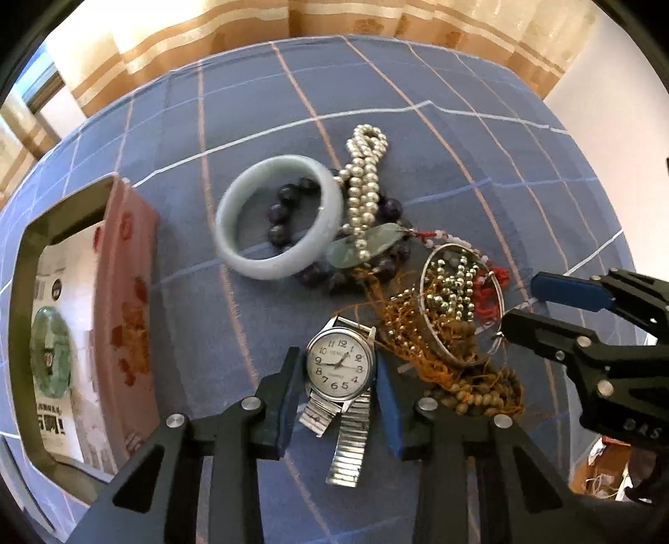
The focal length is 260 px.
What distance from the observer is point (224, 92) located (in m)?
0.172

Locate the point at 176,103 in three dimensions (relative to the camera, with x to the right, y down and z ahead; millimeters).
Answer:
(-158, -180, 165)

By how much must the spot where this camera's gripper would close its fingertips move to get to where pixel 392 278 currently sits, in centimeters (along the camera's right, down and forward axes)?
(3.0, -4.0, 0.8)

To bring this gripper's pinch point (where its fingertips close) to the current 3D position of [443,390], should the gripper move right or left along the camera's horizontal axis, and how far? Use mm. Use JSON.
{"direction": "right", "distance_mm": 54}

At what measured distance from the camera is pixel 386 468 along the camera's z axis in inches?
4.53

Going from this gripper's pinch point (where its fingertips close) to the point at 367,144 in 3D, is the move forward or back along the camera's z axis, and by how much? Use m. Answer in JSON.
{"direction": "forward", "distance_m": 0.027}

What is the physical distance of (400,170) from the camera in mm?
160

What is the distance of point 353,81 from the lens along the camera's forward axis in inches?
7.28

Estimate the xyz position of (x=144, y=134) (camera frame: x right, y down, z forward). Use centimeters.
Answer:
(-17.8, -14.1, 15.5)

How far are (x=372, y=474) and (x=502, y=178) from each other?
239 millimetres

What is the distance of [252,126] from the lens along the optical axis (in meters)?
0.162

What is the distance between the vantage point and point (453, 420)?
0.220ft

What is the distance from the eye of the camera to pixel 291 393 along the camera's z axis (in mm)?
86

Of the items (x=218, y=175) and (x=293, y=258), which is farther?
(x=218, y=175)

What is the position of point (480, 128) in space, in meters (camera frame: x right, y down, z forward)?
(0.142, -0.157, 0.189)

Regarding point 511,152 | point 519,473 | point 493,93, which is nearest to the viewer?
point 519,473

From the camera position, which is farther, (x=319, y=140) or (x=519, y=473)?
(x=319, y=140)

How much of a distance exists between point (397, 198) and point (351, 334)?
0.307ft

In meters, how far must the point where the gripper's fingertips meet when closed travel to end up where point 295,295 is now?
0.038

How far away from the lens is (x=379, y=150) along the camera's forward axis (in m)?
0.154

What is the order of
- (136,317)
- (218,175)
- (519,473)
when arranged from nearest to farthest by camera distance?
1. (519,473)
2. (136,317)
3. (218,175)

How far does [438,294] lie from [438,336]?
24mm

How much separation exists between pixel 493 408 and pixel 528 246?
0.126m

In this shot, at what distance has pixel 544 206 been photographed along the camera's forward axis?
0.174m

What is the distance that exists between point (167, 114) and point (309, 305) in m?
0.229

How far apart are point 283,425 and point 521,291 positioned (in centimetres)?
16.7

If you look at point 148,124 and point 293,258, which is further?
point 148,124
